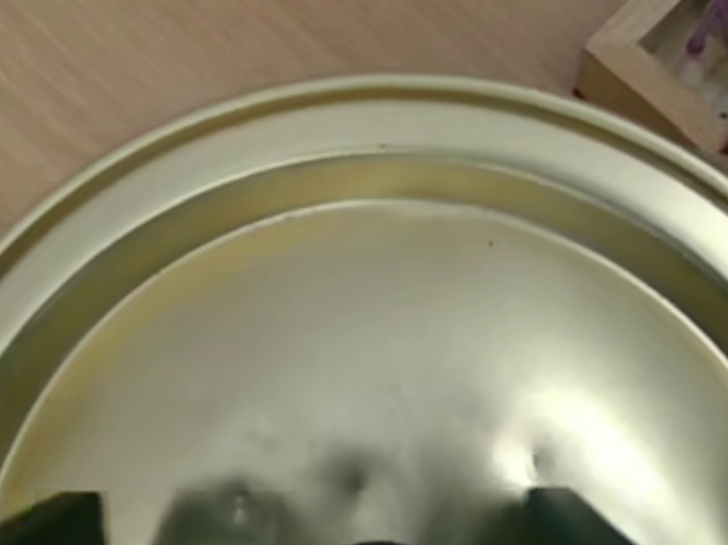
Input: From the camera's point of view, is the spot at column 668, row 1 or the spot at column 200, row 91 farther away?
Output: the spot at column 200, row 91
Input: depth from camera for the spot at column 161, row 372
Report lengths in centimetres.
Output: 14.3 cm
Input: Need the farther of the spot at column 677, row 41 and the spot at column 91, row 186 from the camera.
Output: the spot at column 677, row 41
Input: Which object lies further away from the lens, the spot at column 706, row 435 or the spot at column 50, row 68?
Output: the spot at column 50, row 68
